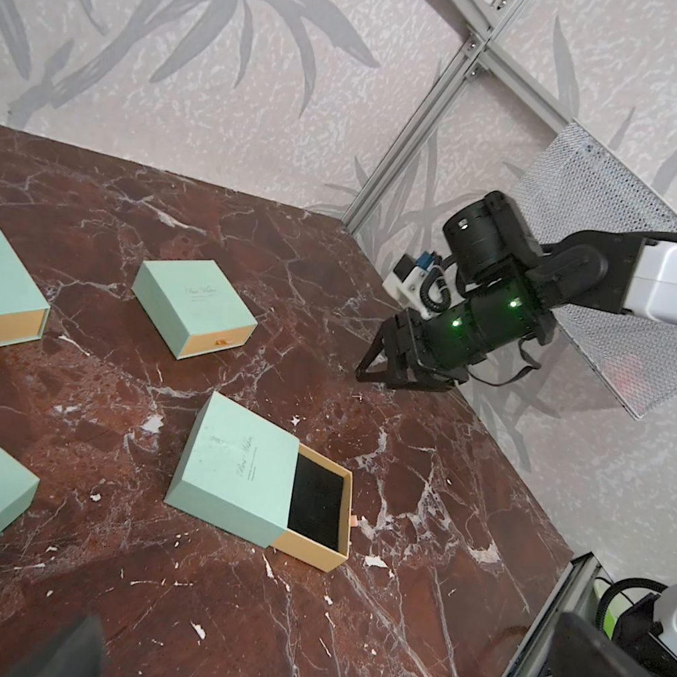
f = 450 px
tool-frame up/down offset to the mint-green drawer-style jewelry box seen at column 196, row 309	down 5 centimetres
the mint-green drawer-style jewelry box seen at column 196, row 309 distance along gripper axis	36 centimetres
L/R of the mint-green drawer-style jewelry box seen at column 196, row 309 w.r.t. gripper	left
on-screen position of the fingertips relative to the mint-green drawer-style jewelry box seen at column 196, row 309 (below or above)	below
